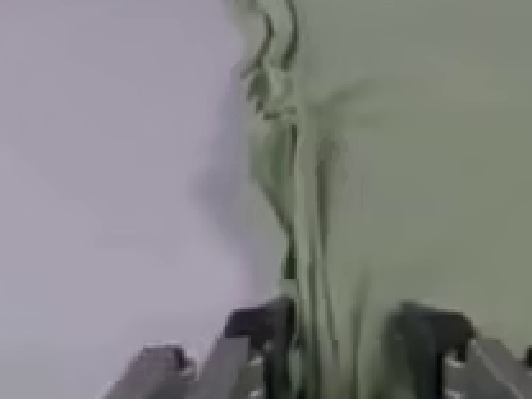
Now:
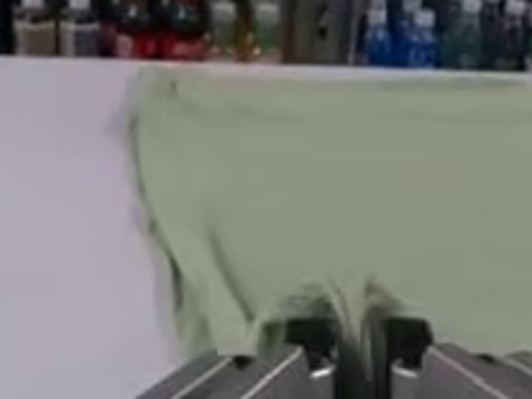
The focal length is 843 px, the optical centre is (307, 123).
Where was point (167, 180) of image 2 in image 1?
out of view
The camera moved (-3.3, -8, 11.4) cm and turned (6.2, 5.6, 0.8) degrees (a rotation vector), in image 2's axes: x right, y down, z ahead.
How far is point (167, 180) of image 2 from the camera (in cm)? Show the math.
Match in image 1: out of view, so can't triangulate
Estimated depth ≈ 37.8 cm
